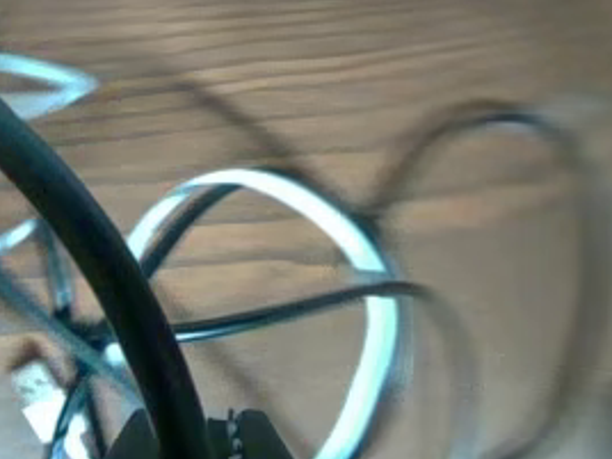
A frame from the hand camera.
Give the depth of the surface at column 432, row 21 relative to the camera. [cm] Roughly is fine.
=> Approx. 35 centimeters
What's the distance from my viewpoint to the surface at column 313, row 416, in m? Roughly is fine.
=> Approx. 0.30 meters
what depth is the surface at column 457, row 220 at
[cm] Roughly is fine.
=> Approx. 35 centimeters
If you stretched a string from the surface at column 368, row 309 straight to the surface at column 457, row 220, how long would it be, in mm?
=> Approx. 65 millimeters
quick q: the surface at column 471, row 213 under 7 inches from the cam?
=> No
